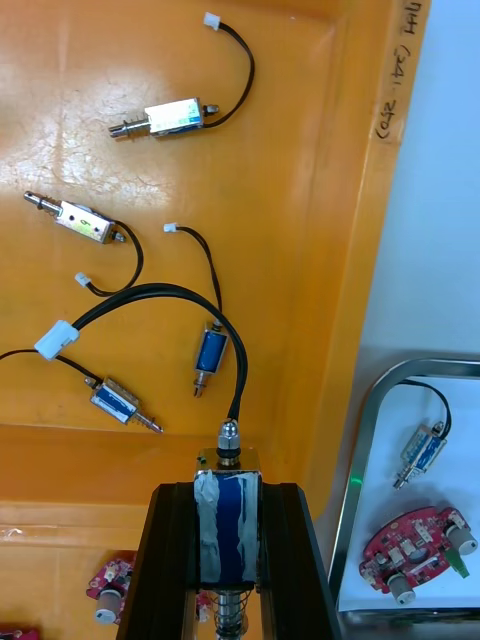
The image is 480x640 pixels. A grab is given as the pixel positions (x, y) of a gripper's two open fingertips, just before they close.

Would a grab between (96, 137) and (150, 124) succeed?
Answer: No

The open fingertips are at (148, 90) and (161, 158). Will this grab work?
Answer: Yes

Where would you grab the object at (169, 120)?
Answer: [[148, 91], [162, 158]]

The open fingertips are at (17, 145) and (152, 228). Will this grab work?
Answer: No

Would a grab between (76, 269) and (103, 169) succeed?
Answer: Yes

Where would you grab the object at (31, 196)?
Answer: [[65, 243], [90, 186]]

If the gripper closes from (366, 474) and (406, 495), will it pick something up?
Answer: No

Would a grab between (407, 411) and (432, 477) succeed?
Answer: Yes

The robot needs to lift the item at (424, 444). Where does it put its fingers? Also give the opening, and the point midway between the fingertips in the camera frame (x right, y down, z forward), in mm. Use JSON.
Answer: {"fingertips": [[396, 429], [437, 465]], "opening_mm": 49, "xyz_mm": [139, 103, 291]}

